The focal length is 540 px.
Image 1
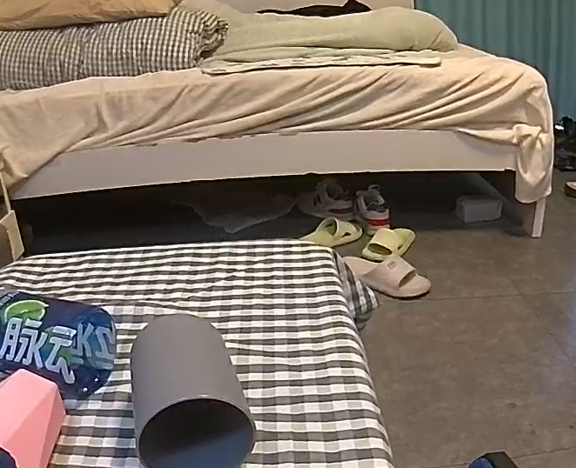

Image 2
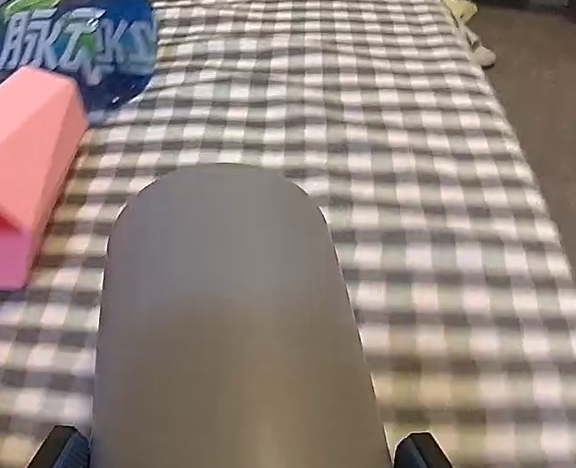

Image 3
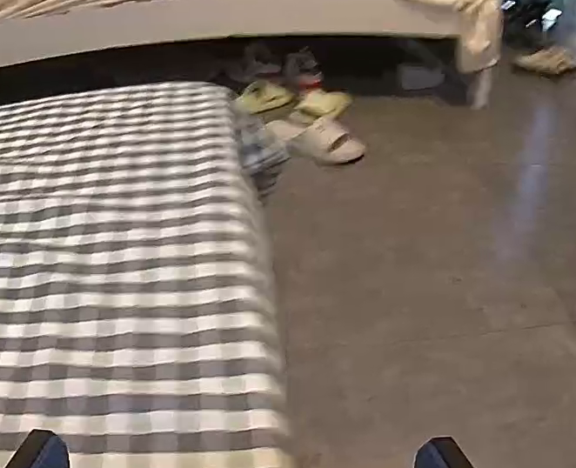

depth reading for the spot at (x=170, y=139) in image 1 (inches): 63.9
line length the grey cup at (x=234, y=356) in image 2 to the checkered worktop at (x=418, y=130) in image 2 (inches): 7.6
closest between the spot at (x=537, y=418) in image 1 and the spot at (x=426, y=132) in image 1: spot at (x=537, y=418) in image 1
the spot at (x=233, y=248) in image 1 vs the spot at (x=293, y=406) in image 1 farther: spot at (x=233, y=248) in image 1
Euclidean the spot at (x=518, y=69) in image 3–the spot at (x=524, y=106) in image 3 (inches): 18.0
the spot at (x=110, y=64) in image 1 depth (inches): 66.8
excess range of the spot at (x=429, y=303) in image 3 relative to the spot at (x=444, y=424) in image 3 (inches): 8.4
